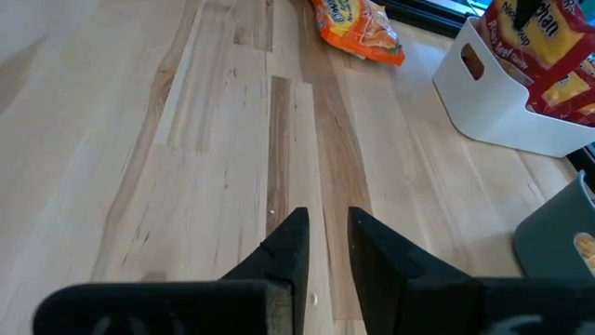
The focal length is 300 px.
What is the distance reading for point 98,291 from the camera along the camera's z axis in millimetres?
34

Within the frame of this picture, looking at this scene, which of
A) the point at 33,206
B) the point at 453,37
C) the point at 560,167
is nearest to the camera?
the point at 33,206

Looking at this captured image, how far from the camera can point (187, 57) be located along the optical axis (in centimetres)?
29.0

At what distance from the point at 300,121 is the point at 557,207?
221 mm

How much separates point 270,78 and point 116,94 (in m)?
0.139

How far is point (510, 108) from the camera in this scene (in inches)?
12.20

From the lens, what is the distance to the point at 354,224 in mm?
92

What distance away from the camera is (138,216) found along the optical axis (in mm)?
188

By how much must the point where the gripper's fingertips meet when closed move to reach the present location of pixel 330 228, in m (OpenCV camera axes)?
(0.010, 0.027, 0.118)

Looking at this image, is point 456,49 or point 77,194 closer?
point 77,194

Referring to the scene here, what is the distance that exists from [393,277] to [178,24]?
0.341 metres

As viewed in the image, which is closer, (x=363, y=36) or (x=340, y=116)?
(x=340, y=116)

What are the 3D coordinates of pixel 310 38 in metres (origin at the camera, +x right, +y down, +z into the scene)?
(0.010, -0.165, 0.382)

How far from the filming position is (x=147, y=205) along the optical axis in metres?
0.194

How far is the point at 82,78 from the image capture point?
23.6 cm

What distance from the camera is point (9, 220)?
165mm

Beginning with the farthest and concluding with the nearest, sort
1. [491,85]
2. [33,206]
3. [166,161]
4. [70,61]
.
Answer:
[491,85], [70,61], [166,161], [33,206]

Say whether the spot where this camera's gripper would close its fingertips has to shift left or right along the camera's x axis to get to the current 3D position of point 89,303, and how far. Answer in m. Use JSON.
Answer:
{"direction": "left", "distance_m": 0.035}

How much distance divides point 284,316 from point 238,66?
0.294 meters

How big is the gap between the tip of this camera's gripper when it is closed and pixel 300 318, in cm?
4.1

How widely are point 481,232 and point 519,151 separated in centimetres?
17.0

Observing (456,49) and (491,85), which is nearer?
(491,85)

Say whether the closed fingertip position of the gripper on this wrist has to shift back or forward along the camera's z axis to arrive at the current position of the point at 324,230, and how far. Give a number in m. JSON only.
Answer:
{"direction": "forward", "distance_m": 0.115}

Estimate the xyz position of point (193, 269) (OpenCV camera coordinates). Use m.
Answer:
(-0.066, 0.061, 0.180)

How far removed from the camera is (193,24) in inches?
12.75

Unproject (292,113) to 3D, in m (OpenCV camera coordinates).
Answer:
(-0.010, -0.053, 0.288)

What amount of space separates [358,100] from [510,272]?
217mm
